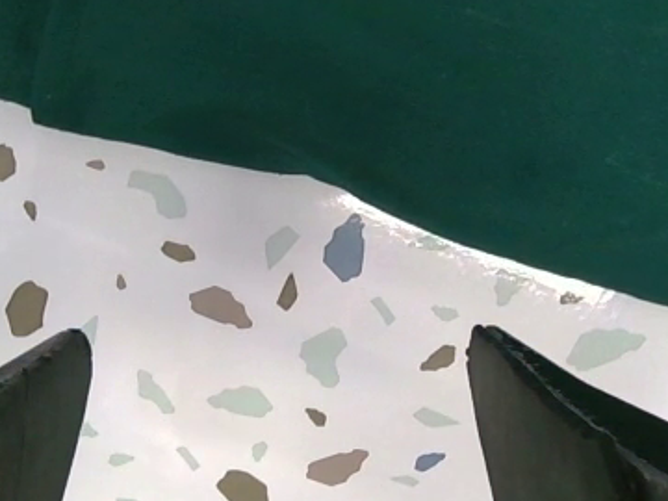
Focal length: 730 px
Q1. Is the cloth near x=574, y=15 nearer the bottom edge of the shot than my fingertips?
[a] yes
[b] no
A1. [b] no

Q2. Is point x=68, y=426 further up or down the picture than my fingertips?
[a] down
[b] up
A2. [a] down

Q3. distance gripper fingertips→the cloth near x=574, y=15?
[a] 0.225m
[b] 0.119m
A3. [b] 0.119m

